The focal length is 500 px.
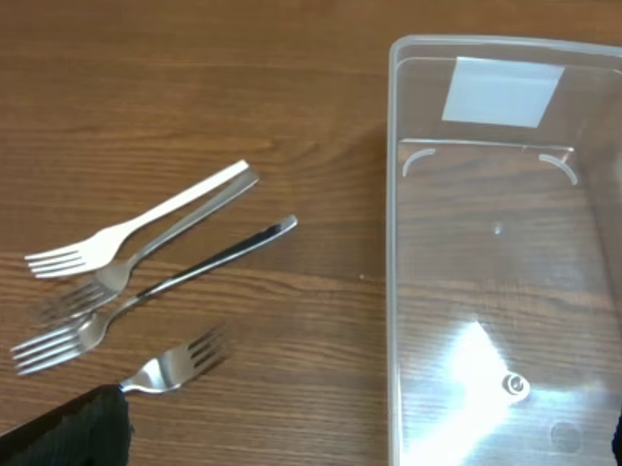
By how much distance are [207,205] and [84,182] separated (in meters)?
0.10

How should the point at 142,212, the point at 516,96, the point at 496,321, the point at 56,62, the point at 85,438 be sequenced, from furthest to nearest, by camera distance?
1. the point at 56,62
2. the point at 142,212
3. the point at 516,96
4. the point at 496,321
5. the point at 85,438

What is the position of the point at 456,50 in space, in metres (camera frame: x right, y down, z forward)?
(0.102, -0.129, 0.342)

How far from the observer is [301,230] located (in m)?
0.38

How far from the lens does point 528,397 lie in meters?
0.31

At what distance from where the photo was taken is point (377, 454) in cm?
30.0

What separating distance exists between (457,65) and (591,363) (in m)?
0.23

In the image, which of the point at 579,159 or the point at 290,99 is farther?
the point at 290,99

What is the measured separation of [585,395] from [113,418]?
12.24 inches

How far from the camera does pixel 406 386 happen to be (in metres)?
0.32

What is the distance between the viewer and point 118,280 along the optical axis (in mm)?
367

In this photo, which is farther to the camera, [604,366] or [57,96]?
[57,96]

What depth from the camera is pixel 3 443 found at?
0.07 metres

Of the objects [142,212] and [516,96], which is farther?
[142,212]

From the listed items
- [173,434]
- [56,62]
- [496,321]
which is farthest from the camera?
[56,62]

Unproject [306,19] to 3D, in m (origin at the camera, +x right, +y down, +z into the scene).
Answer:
(-0.003, -0.215, 0.508)

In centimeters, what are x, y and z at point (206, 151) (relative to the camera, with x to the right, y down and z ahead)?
(-8.4, -6.6, 42.6)

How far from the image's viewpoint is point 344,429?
308 mm

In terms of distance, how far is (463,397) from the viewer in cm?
31.3

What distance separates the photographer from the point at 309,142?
1.396ft

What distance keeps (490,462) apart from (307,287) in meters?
0.16

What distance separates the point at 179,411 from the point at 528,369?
0.741 ft

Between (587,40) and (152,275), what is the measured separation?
0.47 metres
